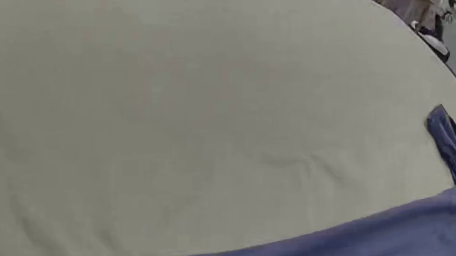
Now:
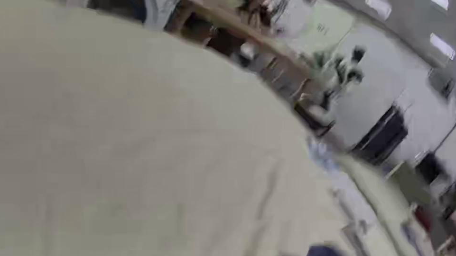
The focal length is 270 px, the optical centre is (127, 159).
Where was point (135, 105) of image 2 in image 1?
[358, 102]
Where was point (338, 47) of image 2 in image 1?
out of view
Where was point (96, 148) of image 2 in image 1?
[361, 210]
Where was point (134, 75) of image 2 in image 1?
[323, 43]
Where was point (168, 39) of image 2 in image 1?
out of view
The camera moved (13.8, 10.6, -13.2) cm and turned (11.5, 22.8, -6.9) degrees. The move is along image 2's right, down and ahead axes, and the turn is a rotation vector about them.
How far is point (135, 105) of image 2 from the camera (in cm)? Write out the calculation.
Match in image 1: (358, 102)
Lens distortion: too large to triangulate
Depth ≈ 44.6 cm
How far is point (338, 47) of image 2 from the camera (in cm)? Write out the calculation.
Match in image 1: out of view, so can't triangulate
Depth ≈ 352.9 cm
